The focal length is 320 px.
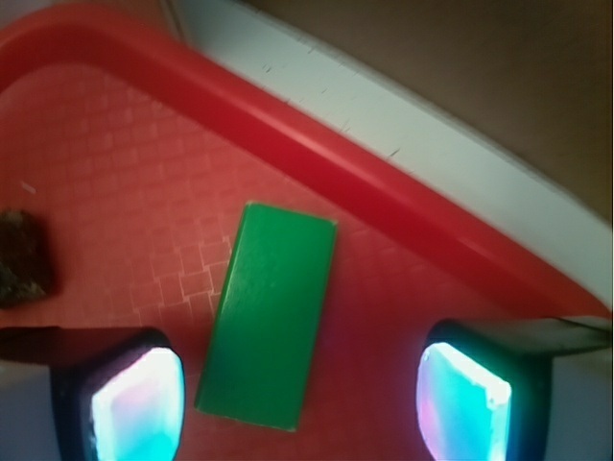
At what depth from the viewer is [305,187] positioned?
116mm

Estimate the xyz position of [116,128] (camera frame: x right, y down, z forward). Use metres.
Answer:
(-0.067, -0.041, 0.117)

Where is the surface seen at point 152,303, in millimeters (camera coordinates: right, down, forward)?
(-48, 23, 107)

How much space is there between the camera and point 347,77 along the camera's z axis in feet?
0.42

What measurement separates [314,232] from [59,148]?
10.1cm

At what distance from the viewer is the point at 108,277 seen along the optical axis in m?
0.11

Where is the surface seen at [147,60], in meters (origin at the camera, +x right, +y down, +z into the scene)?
(-0.051, -0.061, 0.107)

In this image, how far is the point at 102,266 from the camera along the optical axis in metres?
0.11

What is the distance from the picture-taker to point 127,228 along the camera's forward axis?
11.1 cm

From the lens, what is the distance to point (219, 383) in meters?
0.09

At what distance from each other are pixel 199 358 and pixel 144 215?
53mm

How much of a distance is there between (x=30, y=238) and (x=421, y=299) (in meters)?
0.14

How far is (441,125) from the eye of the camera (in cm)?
12.7

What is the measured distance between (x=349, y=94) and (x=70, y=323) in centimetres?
13.5

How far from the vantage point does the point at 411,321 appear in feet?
0.36

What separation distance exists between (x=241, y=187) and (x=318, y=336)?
5.9cm

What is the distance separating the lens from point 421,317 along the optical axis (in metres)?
0.11

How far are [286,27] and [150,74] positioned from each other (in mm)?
60
